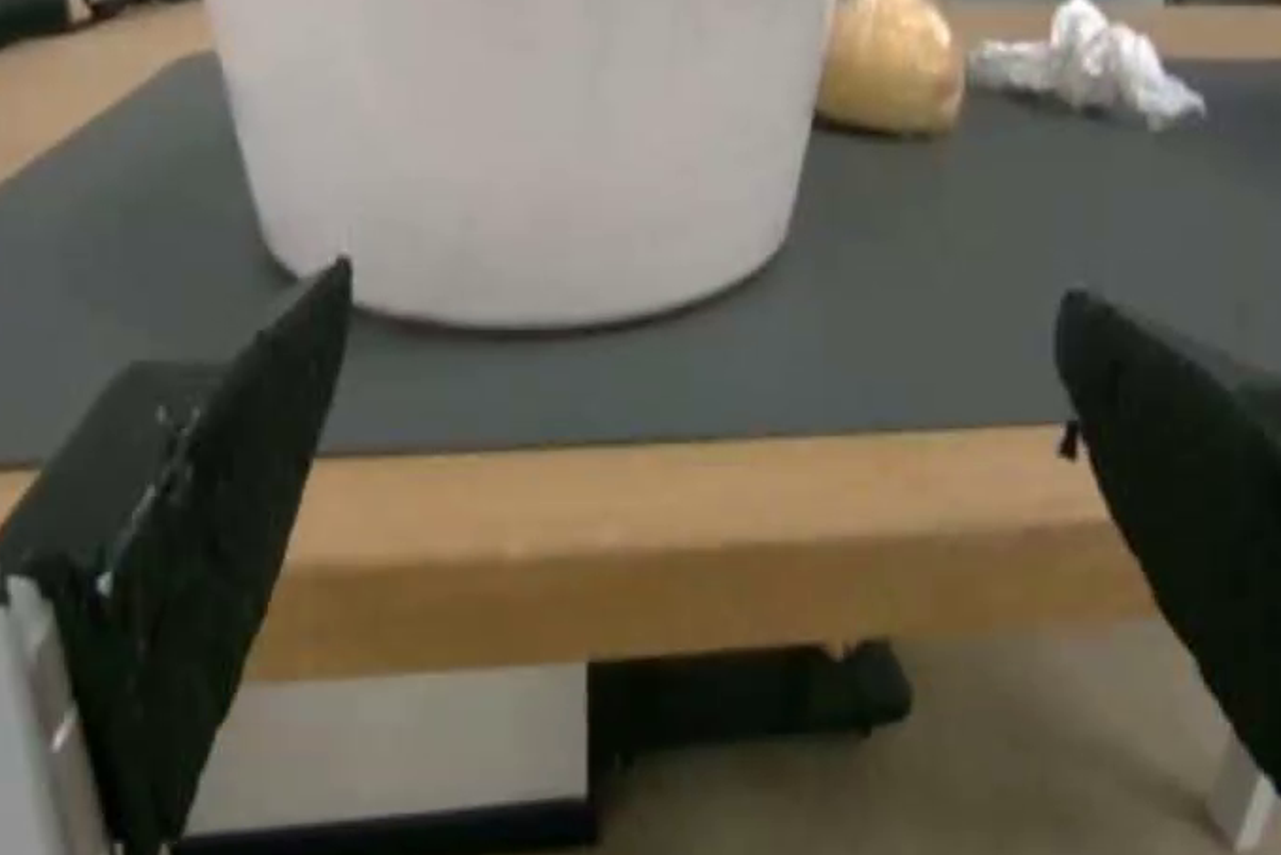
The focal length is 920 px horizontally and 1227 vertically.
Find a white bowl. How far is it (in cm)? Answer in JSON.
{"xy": [527, 76], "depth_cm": 23.4}
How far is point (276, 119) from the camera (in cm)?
25.3
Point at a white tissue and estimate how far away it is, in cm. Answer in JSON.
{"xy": [1098, 67], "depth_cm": 48.0}
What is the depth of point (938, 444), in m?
0.231
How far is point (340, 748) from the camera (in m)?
1.050
